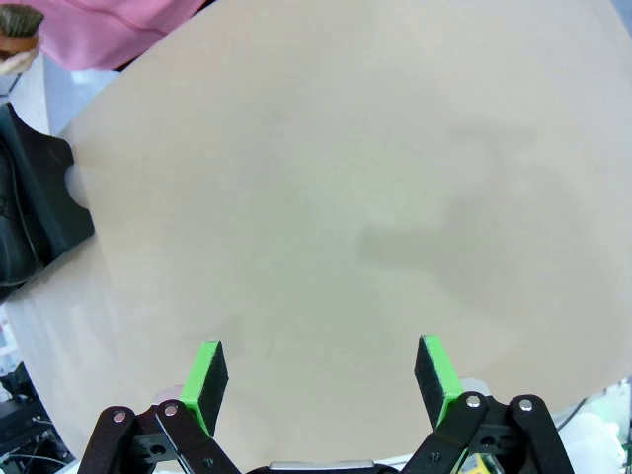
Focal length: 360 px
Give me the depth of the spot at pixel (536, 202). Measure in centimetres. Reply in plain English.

The range from the camera to the spot at pixel (536, 202) is 29.6 cm.

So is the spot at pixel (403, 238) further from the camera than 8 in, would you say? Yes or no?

yes

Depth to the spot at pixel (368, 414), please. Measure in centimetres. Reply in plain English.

The spot at pixel (368, 414) lies at roughly 37.5 cm from the camera.

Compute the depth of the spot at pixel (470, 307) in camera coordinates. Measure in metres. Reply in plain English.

The distance between the lens and the spot at pixel (470, 307) is 0.329 m.

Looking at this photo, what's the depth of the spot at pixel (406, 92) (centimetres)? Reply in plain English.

The distance between the lens and the spot at pixel (406, 92) is 31.8 cm.

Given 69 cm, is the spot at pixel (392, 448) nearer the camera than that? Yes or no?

yes

